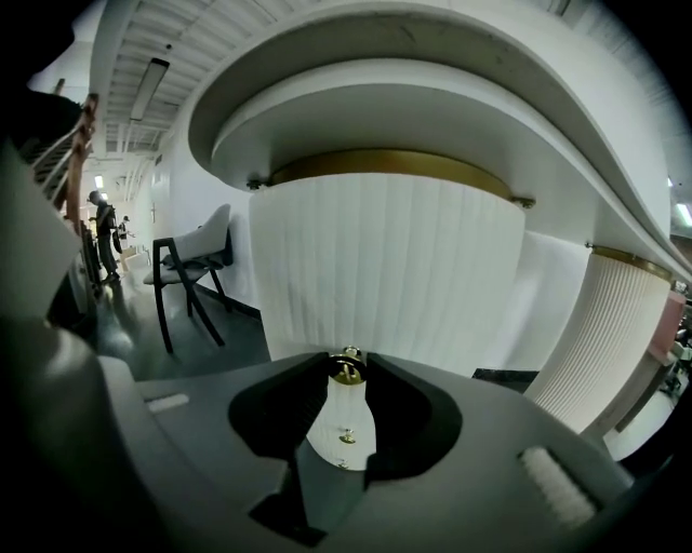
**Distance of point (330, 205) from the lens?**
Looks like 8.9 centimetres.

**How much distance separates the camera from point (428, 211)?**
Looks like 7.9 centimetres.

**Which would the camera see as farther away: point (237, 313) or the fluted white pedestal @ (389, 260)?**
Point (237, 313) is further.

